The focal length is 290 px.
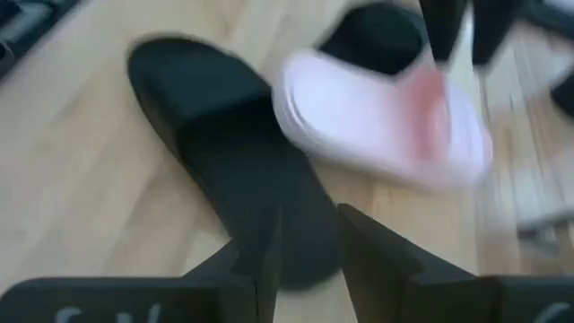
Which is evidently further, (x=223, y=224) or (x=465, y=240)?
(x=465, y=240)

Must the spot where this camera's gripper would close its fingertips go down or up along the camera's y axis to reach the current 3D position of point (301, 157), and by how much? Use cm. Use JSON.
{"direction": "up", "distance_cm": 2.3}

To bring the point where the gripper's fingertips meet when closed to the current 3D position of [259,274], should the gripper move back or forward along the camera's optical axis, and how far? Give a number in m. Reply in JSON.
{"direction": "back", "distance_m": 0.049}

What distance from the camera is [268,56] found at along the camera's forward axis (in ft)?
1.071

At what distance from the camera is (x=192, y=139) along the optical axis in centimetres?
21.5

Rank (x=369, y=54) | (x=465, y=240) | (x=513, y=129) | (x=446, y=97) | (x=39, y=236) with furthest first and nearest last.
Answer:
(x=513, y=129) > (x=369, y=54) > (x=465, y=240) > (x=446, y=97) > (x=39, y=236)

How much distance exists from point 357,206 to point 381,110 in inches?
3.40

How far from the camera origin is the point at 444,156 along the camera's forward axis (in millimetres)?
225

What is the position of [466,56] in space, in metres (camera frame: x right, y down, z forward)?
(0.260, -0.151, 0.411)

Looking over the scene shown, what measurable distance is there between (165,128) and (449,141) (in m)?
0.215

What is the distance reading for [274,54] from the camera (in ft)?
1.084

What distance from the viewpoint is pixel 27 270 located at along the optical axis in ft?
0.613

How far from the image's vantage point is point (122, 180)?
22.7 cm

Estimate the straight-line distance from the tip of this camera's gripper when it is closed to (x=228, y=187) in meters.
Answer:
0.113

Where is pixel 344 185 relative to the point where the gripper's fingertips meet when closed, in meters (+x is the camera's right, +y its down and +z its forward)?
(0.044, 0.002, 0.159)

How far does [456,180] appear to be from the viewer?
25.6 centimetres

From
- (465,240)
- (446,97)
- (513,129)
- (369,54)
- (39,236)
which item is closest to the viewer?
(39,236)

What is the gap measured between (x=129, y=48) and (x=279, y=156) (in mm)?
198

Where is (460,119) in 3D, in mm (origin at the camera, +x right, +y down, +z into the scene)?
(139, -34, 229)

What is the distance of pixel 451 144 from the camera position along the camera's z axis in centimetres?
22.2

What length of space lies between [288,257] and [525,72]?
46.4cm

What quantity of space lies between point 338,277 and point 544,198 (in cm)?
26.3

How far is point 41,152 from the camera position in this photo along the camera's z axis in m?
0.224

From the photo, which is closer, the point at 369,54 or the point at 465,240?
the point at 465,240

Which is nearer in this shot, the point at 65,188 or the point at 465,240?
the point at 65,188

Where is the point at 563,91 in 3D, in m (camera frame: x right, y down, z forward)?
(0.380, -0.098, 0.392)

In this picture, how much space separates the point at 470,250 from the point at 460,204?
46 millimetres
